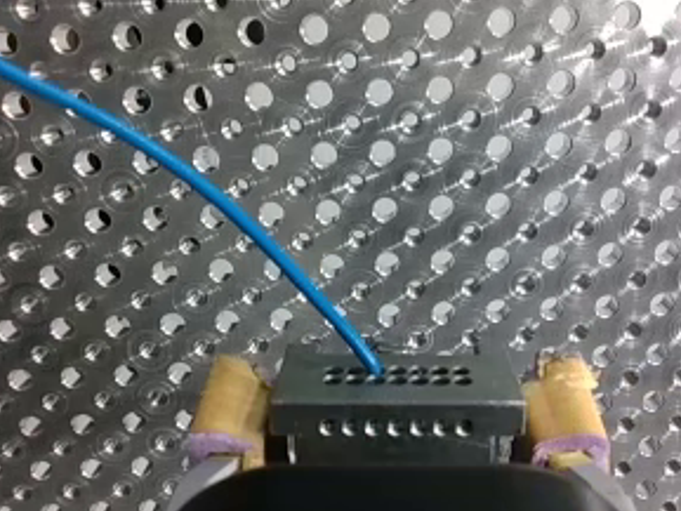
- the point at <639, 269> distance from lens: 26 cm.
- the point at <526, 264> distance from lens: 26 cm.
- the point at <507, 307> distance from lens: 26 cm.
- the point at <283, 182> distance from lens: 25 cm.
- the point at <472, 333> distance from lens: 26 cm.
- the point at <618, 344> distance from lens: 26 cm.
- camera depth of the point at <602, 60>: 24 cm.
